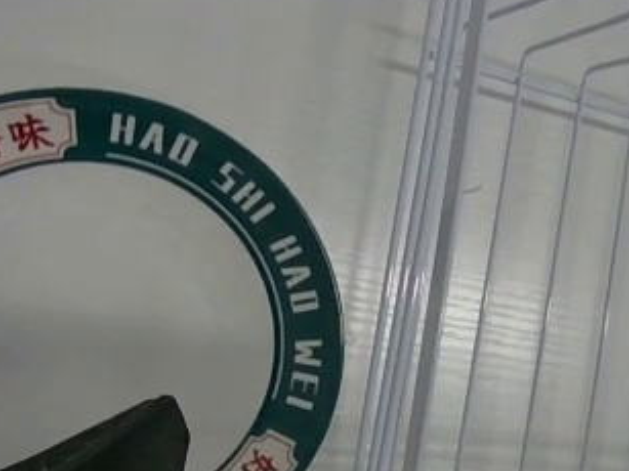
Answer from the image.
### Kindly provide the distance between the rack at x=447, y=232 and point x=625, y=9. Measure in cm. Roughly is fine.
14 centimetres

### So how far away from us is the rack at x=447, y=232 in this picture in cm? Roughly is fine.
35 centimetres

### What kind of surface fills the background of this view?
It is a plain, pale grey or white surface with a slight sheen.

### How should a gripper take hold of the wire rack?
Close the jaws across one of its thin bars, taking care not to catch the neighbouring bars.

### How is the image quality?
Dim, slightly blurry and low in detail

